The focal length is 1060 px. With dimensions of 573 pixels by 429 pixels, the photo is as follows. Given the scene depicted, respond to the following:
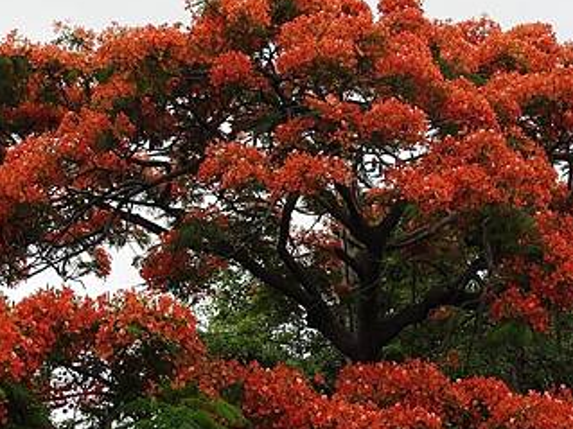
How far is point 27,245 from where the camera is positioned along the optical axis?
33.2 feet

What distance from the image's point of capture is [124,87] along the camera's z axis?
9.86 meters

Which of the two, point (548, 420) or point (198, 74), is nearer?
point (548, 420)

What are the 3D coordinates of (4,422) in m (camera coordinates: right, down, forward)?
(-1.85, 1.37, 6.89)

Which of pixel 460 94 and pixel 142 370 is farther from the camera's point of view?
pixel 460 94

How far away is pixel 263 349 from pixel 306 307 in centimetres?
586

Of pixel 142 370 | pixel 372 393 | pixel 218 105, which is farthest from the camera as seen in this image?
pixel 218 105

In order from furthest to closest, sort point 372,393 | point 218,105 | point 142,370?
point 218,105 > point 372,393 > point 142,370

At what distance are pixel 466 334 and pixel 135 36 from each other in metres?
4.91

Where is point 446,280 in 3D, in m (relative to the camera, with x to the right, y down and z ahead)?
(1.64, 0.68, 11.06)

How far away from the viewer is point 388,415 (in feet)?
26.6

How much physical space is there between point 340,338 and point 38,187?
3.48 m

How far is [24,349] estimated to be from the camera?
6.83m

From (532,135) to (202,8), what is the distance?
3.37m

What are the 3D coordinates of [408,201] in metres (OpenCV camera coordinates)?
(1.02, -0.11, 9.03)

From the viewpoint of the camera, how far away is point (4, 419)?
22.4 ft

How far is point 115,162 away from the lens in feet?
32.7

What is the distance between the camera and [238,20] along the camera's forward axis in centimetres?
957

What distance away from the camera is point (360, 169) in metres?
9.69

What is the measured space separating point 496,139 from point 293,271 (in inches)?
101

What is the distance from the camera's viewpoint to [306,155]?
8732mm

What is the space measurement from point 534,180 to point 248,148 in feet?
7.78

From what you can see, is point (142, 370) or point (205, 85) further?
point (205, 85)
